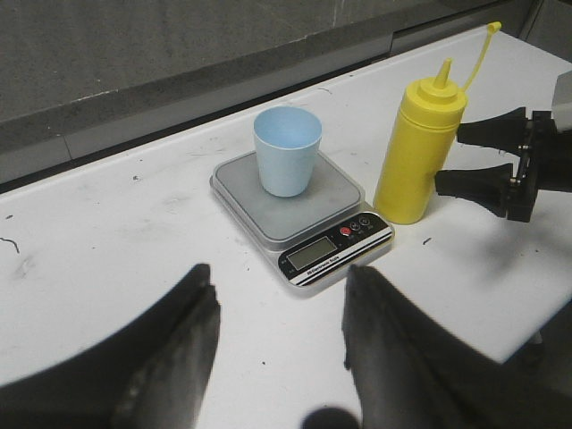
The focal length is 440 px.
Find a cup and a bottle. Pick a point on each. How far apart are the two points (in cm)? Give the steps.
Cup: pixel (287, 131), depth ≈ 50.0 cm
Bottle: pixel (433, 103), depth ≈ 42.2 cm
Gap across the image ≈ 14.1 cm
Depth gap = 50.0 - 42.2 = 7.8 cm
Total distance = sqrt(gap across the image^2 + depth gap^2) = sqrt(14.1^2 + 7.8^2) = 16.1 cm
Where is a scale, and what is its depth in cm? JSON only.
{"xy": [315, 232], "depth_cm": 48.3}
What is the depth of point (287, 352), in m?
0.410
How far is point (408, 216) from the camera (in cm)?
52.3
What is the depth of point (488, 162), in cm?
62.7
